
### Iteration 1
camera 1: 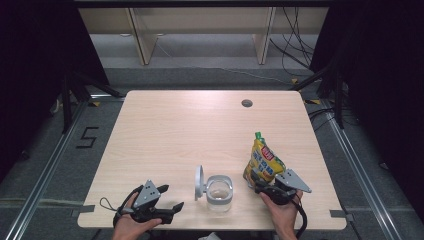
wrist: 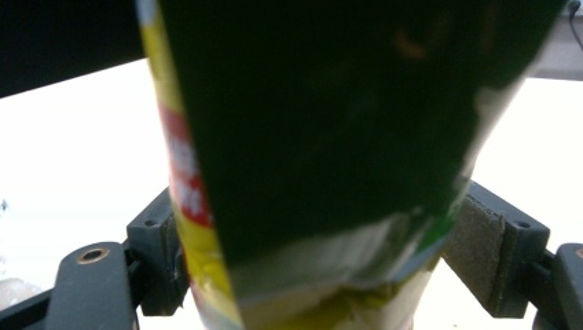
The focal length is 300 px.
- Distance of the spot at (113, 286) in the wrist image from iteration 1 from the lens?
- 5.4 cm
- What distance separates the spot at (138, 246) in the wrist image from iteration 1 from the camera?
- 6.5 cm

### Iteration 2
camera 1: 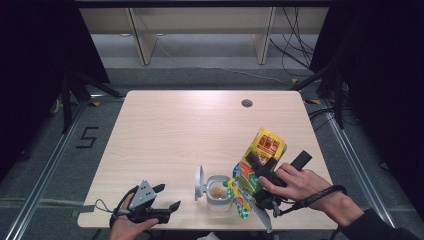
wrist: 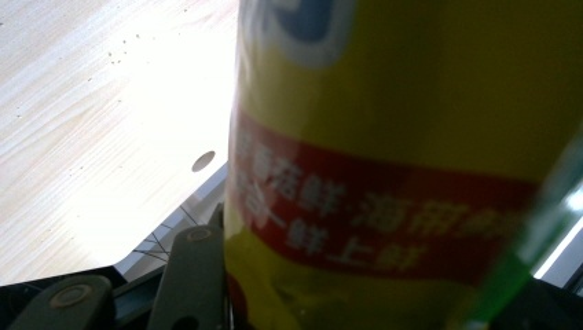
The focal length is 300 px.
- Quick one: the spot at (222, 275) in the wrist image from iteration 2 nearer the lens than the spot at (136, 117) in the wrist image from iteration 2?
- yes
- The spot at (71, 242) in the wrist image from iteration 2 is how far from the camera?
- 35.1 cm
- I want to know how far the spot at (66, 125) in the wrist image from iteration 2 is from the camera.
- 24.3 cm
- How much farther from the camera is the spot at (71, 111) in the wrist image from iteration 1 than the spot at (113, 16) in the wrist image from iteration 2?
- 13.3 cm
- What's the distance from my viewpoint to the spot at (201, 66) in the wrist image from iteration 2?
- 32.9 cm
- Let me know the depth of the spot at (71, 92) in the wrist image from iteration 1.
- 40.3 cm
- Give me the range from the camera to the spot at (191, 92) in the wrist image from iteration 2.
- 34.6 cm
